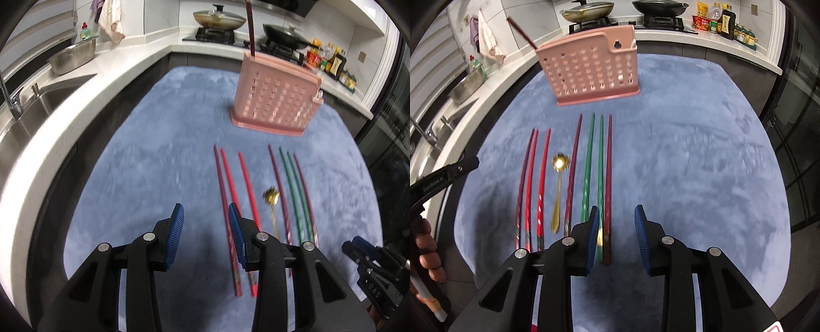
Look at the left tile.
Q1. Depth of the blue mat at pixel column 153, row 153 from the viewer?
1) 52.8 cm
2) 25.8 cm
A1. 2)

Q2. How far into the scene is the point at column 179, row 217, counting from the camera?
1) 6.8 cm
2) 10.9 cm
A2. 2)

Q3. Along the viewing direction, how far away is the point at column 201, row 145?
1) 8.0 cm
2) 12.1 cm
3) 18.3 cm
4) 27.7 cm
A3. 4)

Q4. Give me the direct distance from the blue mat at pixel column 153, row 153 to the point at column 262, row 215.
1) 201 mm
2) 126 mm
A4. 1)

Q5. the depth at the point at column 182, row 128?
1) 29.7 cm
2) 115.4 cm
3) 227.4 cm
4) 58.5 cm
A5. 1)

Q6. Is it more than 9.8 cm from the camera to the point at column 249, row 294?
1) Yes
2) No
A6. 1)

